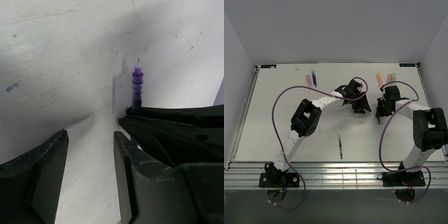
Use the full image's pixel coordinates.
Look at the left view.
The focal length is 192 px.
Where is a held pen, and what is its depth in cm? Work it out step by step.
Location: (136, 87)
Edge pixels: (137, 110), (138, 58)
Apparent size = √((138 − 137)² + (110 − 58)²) = 52 px
True size ≈ 4.7 cm
Distance = focal length × true size ÷ apparent size = 192 × 4.7 ÷ 52 = 17.4 cm
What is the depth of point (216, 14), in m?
0.240
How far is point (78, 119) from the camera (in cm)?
15.5
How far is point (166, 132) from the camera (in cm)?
15.3
